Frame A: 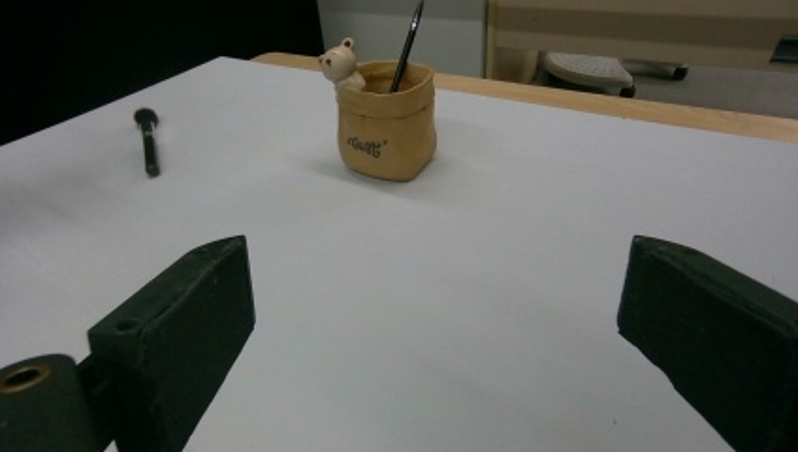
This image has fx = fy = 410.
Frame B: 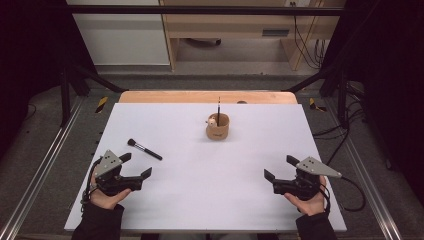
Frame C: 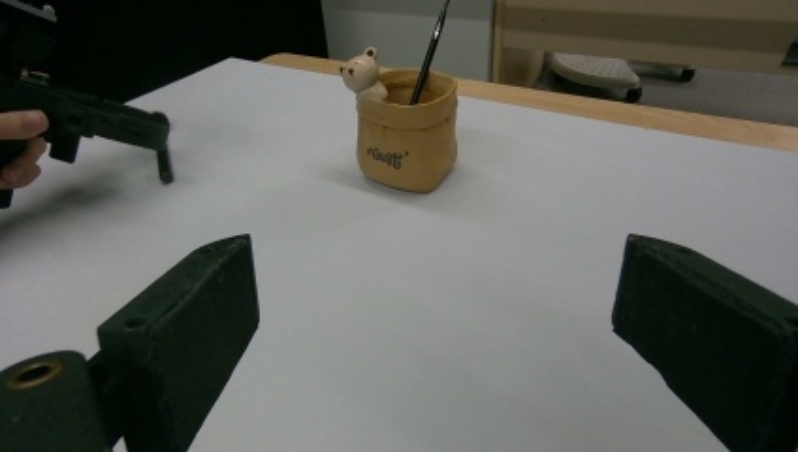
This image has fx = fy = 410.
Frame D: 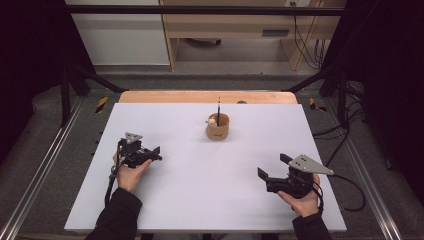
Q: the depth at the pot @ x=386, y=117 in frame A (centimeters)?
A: around 30.0 cm
